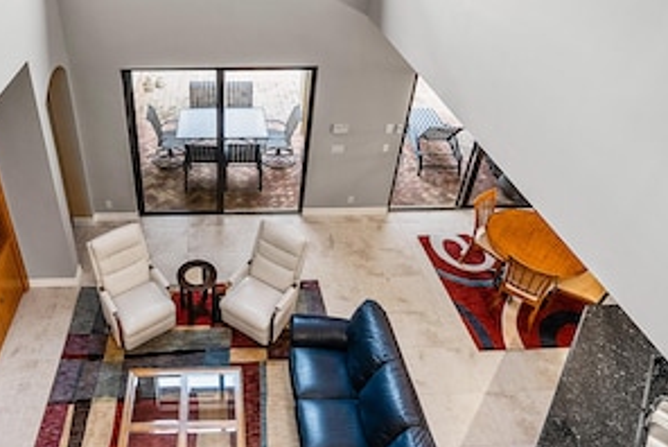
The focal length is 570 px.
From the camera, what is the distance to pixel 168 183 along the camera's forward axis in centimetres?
751

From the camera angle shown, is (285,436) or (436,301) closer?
(285,436)

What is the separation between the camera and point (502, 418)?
18.7 ft

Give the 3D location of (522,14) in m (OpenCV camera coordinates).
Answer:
(1.05, -1.24, 3.43)

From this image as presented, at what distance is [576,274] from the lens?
6.27 metres

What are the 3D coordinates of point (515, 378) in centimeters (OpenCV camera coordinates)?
(158, 137, 606)

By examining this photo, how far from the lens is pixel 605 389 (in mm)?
4784

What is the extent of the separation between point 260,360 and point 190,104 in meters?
3.81

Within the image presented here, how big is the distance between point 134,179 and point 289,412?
11.0 ft

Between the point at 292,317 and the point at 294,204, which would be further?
the point at 294,204

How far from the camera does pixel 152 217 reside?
7205 mm

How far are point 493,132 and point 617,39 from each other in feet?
3.65

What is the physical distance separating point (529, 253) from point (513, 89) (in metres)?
3.02

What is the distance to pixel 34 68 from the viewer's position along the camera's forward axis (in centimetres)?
458

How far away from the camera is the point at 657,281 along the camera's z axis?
2.86 meters

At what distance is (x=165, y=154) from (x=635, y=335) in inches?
217

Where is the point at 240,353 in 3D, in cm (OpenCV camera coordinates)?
(-98, 123, 572)

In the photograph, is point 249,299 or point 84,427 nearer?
point 84,427

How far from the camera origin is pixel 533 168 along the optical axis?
353 centimetres

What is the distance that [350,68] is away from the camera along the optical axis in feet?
21.0

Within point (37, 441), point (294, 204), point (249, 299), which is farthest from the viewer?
point (294, 204)

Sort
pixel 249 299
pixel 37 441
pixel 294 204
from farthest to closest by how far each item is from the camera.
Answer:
pixel 294 204
pixel 249 299
pixel 37 441

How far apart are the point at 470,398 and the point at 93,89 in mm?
4947
